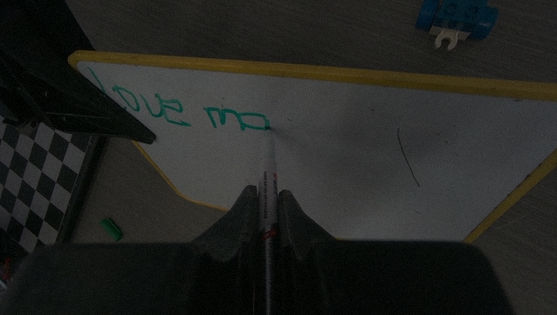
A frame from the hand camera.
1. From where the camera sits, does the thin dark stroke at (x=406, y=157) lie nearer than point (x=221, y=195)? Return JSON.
{"answer": true}
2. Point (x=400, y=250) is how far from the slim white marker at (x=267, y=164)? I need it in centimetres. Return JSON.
{"answer_cm": 11.5}
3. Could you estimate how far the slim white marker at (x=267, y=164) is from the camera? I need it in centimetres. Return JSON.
{"answer_cm": 14.7}
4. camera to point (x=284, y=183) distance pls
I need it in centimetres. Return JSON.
{"answer_cm": 23.8}
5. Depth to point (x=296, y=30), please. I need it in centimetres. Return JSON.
{"answer_cm": 32.4}
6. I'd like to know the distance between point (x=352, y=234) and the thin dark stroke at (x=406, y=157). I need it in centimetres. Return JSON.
{"answer_cm": 13.1}
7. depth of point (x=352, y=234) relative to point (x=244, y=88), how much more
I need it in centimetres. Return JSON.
{"answer_cm": 11.1}
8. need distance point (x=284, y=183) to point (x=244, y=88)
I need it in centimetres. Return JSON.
{"answer_cm": 10.0}
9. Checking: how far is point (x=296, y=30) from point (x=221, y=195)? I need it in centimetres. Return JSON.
{"answer_cm": 20.6}
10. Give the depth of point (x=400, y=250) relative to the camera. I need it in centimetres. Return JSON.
{"answer_cm": 3.4}
